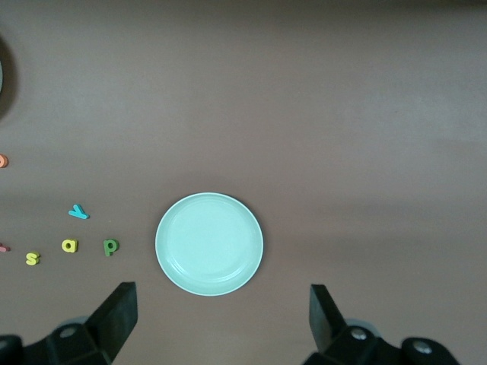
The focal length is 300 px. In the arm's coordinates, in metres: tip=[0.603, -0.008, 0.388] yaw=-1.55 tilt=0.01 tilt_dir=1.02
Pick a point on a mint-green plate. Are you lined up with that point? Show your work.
Mint-green plate: at (208, 236)
Spot straight below the gripper: (239, 192)
Offset right in the picture ~ -0.061 m
Offset up in the picture ~ -0.082 m
Picture right, in the arm's axes = (cos(yaw), sin(yaw)) = (cos(-1.55), sin(-1.55)) = (0.021, -1.000)
Picture up, in the arm's axes = (-sin(yaw), cos(yaw)) = (1.000, 0.021)
Move = offset right * picture right + offset up * picture up = -0.061 * (0.021, -1.000) + (-0.082) * (1.000, 0.021) = (-0.083, 0.059) m
Goal = tip + move = (0.603, -0.008) + (-0.083, 0.059) = (0.520, 0.051) m
Length of the move = sqrt((-0.083)**2 + 0.059**2) = 0.102 m
Lined up (within 0.02 m)? 0.102 >= 0.02, so no
